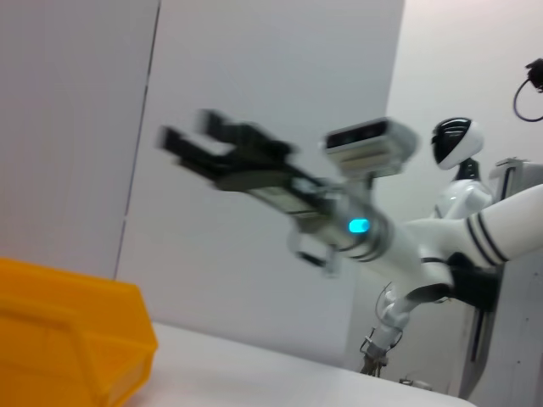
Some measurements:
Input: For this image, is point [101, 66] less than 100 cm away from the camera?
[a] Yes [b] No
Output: a
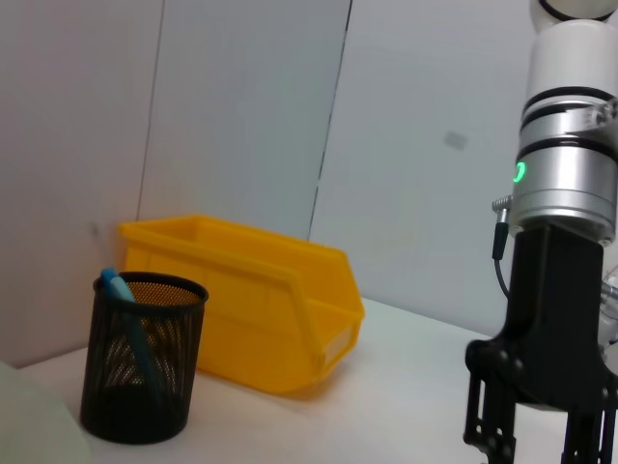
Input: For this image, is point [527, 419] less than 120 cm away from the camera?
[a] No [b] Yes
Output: b
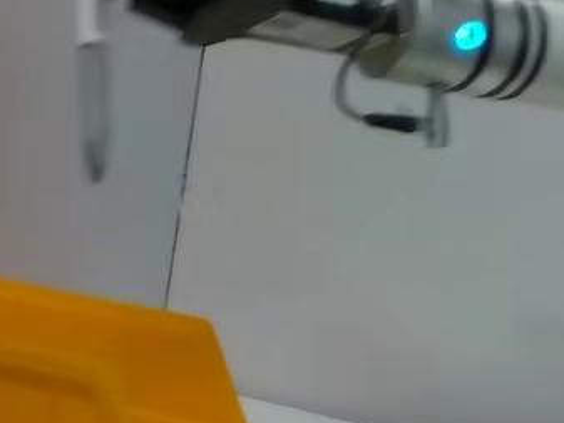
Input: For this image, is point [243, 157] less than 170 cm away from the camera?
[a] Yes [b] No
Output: a
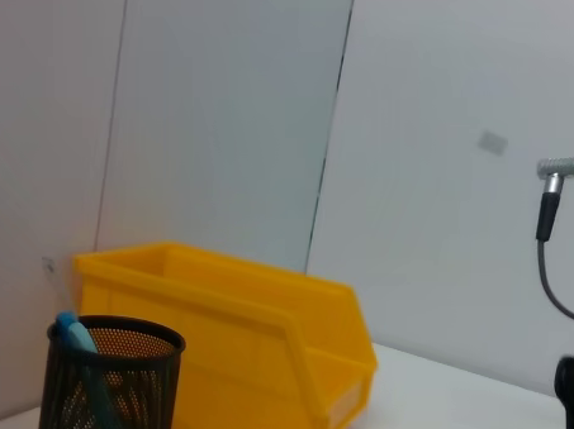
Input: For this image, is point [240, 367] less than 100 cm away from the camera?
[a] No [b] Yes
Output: b
